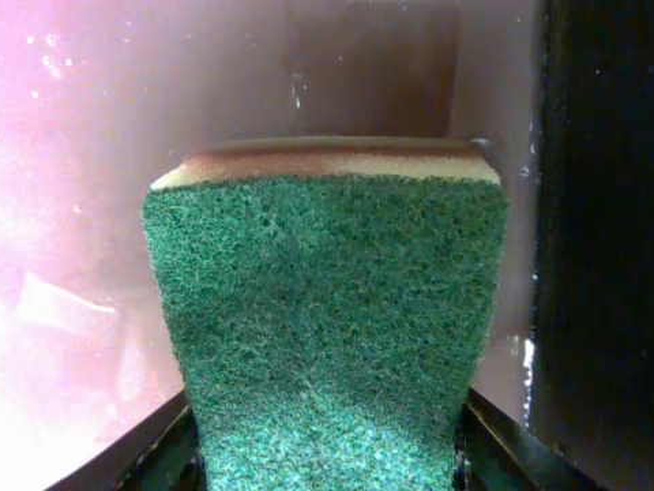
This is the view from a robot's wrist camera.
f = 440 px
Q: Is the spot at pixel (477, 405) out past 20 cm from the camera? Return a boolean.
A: false
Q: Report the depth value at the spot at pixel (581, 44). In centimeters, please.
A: Estimated at 7.0 cm.
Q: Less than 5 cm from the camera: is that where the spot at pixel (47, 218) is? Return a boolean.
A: false
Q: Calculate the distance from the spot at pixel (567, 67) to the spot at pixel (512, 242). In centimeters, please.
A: Best guess: 3.6 cm.
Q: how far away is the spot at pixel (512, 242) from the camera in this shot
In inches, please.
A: Looks like 3.7 in.
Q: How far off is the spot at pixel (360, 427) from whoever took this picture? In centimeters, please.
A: Looks like 7.8 cm.
